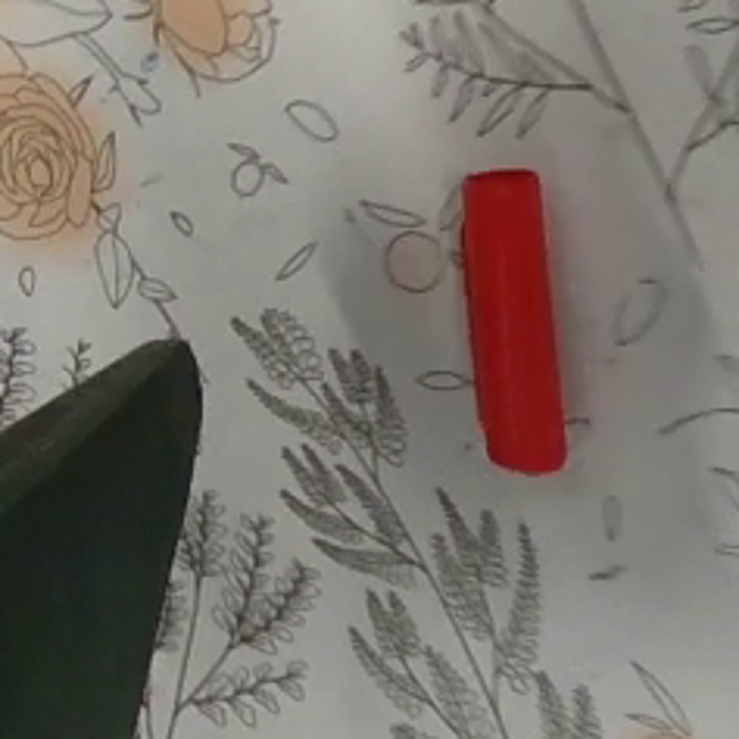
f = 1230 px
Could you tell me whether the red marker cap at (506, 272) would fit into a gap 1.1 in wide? yes
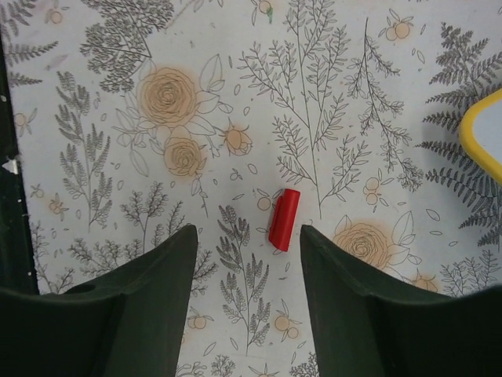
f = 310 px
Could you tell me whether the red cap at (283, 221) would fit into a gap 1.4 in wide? yes
